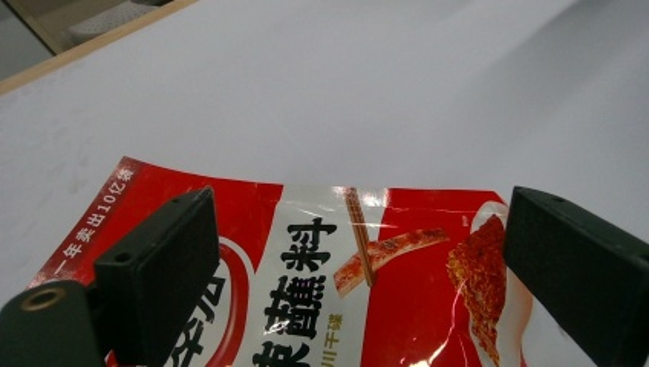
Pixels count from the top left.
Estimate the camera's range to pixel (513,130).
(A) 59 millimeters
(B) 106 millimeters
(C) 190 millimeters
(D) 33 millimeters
(C)
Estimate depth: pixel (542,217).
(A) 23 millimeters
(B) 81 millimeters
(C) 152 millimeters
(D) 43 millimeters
(B)
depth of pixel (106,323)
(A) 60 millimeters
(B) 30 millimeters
(A)
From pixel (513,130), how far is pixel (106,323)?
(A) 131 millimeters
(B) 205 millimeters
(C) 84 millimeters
(B)
